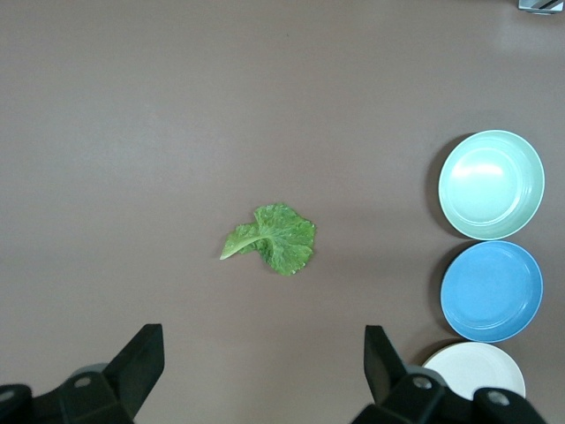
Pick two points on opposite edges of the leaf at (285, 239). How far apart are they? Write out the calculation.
True size ≈ 14.3 cm
Opposite edges: (236, 227), (313, 246)
Size in pixels = √((313 − 236)² + (246 − 227)²) = 79 px
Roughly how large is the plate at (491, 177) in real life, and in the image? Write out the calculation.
True size ≈ 19.8 cm
Opposite edges: (491, 130), (491, 239)
Size in pixels = 239 − 130 = 109 px
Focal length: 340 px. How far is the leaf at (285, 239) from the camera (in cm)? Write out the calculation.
Depth = focal length × true size ÷ size in pixels = 340 × 14.3 ÷ 79 = 61.5 cm
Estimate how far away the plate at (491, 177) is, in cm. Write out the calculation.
Depth = focal length × true size ÷ size in pixels = 340 × 19.8 ÷ 109 = 61.8 cm
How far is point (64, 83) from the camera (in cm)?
57.5
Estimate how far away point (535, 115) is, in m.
0.628
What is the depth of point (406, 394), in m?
0.099
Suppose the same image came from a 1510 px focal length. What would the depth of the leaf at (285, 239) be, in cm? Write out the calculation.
Depth = focal length × true size ÷ size in pixels = 1510 × 14.3 ÷ 79 = 273.3 cm
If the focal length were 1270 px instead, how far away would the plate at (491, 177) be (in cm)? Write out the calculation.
Depth = focal length × true size ÷ size in pixels = 1270 × 19.8 ÷ 109 = 230.7 cm
